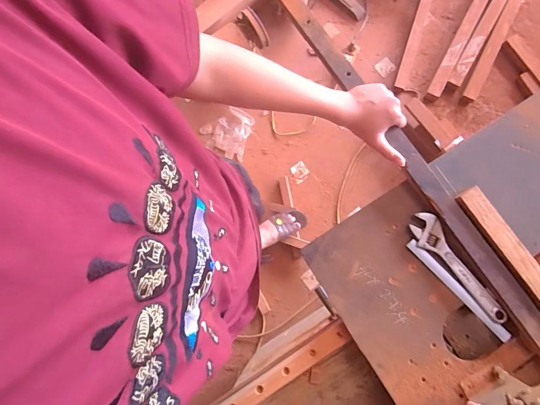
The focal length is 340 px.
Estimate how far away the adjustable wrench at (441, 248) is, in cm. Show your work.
Edges: (420, 212), (501, 325)
Physical span across the view ≈ 21.5 cm
Span in pixels = √((501 − 420)² + (325 − 212)²) = 139 px
Distance = focal length × physical span ÷ span in pixels = 340 × 21.5 ÷ 139 = 52.6 cm
